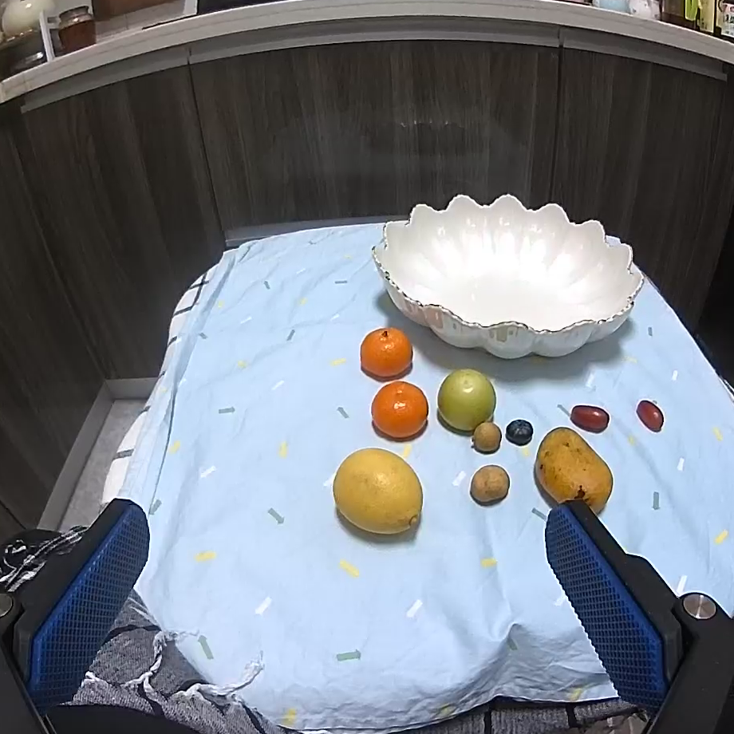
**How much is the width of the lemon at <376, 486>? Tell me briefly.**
The lemon at <376, 486>: about 2.3 inches.

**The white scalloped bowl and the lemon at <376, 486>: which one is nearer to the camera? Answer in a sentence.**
The lemon is closer.

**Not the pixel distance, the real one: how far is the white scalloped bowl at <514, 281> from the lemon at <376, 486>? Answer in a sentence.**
My estimate is 14.1 inches.

